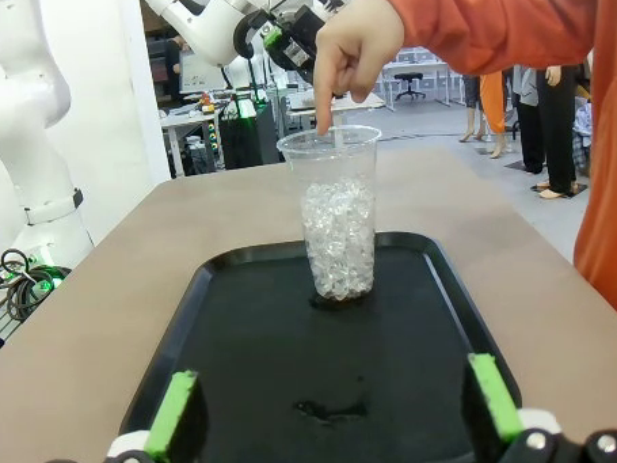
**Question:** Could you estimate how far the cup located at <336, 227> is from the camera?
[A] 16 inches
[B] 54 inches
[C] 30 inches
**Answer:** A

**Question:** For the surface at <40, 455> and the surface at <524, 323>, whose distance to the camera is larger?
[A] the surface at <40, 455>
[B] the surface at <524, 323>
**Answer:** B

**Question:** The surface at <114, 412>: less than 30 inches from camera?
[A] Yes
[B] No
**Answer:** A

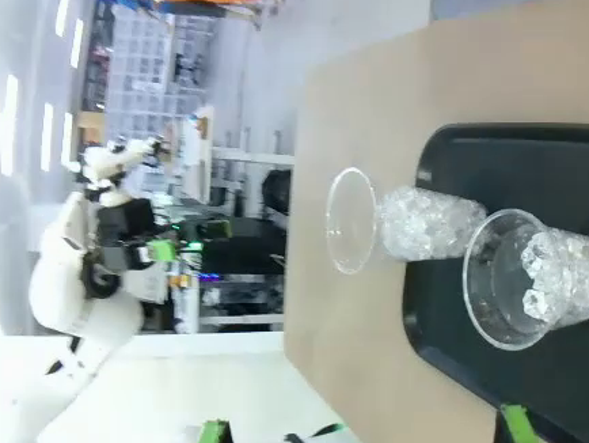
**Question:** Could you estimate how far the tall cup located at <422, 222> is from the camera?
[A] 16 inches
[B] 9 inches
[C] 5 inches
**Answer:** A

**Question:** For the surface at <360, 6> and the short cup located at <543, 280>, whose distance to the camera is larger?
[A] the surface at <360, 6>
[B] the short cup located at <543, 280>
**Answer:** A

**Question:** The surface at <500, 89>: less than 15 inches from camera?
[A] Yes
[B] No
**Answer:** B

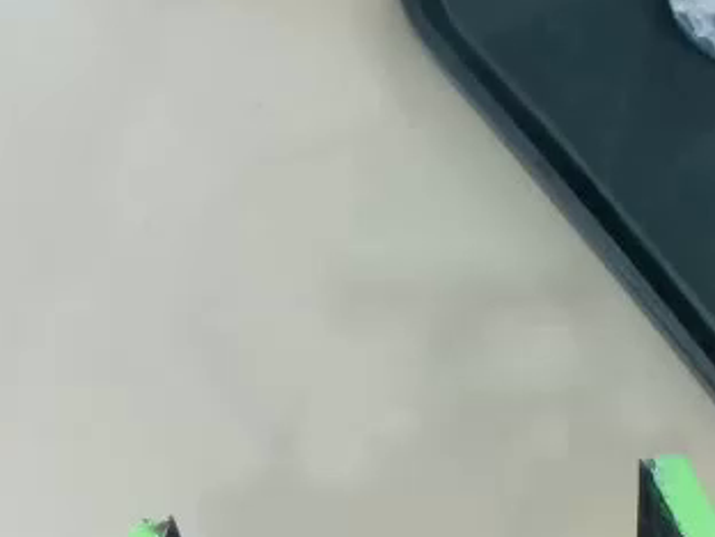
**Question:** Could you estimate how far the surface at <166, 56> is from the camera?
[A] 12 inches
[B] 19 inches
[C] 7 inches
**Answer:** A

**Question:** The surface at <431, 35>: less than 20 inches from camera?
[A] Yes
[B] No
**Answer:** A

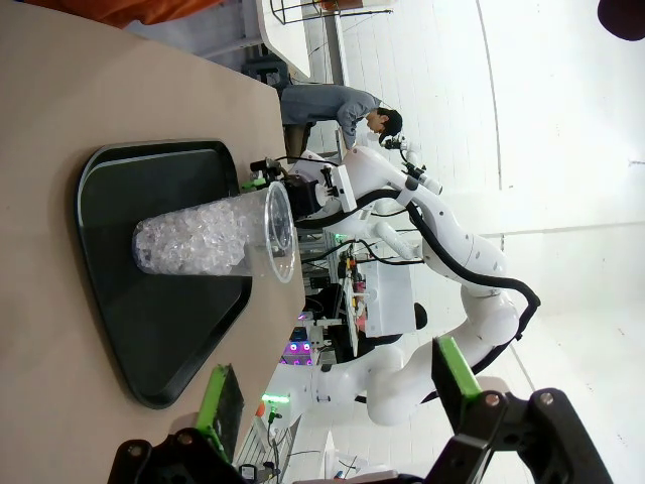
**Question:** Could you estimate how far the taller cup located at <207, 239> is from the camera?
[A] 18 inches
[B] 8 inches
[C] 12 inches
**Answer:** C

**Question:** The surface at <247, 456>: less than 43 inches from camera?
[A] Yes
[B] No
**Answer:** A

